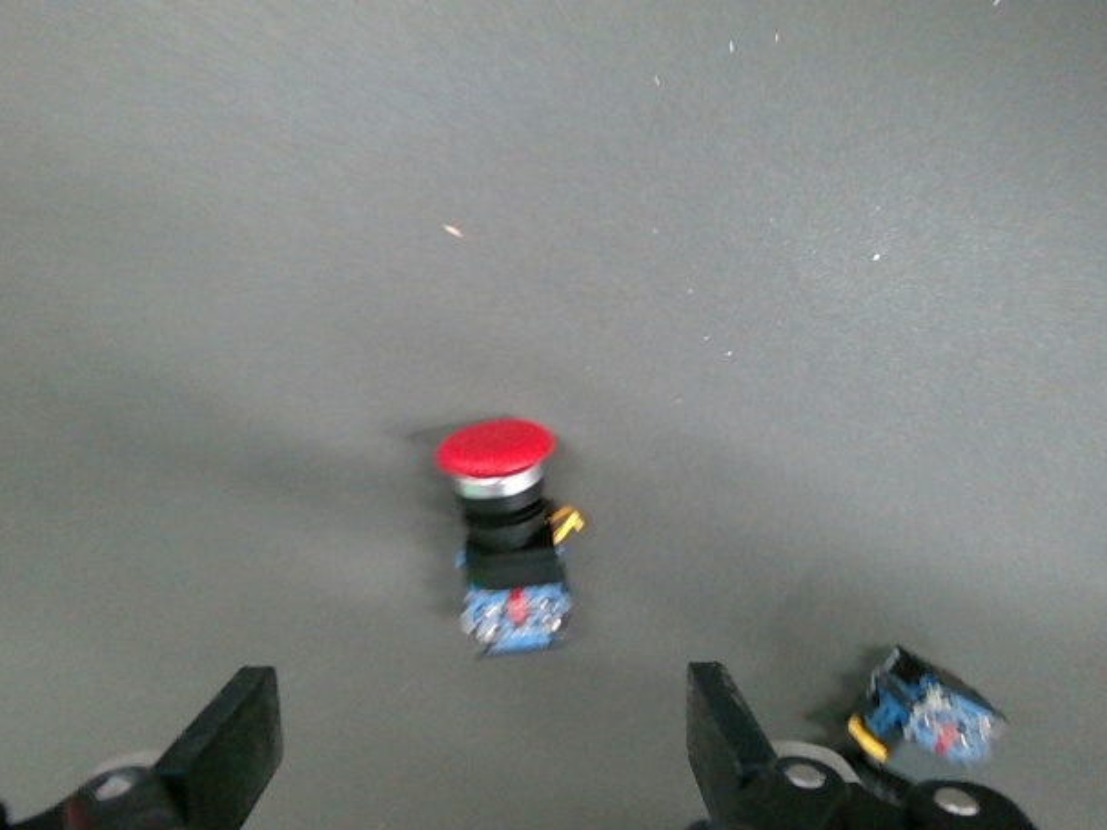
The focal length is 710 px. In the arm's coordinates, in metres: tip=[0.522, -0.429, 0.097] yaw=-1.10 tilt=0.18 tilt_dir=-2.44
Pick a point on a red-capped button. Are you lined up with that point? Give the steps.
Red-capped button: at (499, 528)
Going straight down, the gripper lands at: (489, 576)
Offset right in the picture ≈ 0.004 m
Offset up in the picture ≈ 0.017 m
Picture right, in the arm's axes = (cos(yaw), sin(yaw)) = (cos(-1.10), sin(-1.10)) = (0.454, -0.891)
Picture up, in the arm's axes = (-sin(yaw), cos(yaw)) = (0.891, 0.454)
Move = offset right × picture right + offset up × picture up = 0.004 × (0.454, -0.891) + 0.017 × (0.891, 0.454) = (0.017, 0.004) m
Goal = tip + move = (0.522, -0.429) + (0.017, 0.004) = (0.539, -0.425) m
Distance to move = √(0.017² + 0.004²) = 0.017 m
Lined up (within 0.02 m)? 0.017 < 0.02, so yes
